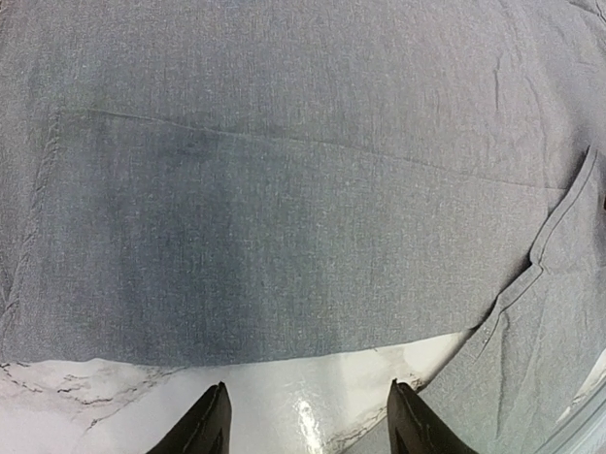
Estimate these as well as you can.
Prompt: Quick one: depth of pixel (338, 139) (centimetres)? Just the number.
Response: 14.0

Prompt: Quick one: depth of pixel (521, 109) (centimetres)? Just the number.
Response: 16.9

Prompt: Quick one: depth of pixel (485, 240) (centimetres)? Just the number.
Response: 15.8

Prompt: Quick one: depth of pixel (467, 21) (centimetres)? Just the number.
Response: 16.6

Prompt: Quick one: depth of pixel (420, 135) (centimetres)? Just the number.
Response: 15.1

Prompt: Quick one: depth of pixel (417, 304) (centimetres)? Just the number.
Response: 14.7

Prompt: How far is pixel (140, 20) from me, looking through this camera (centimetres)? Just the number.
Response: 12.1

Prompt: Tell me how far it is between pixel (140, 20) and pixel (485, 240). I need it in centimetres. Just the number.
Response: 20.7

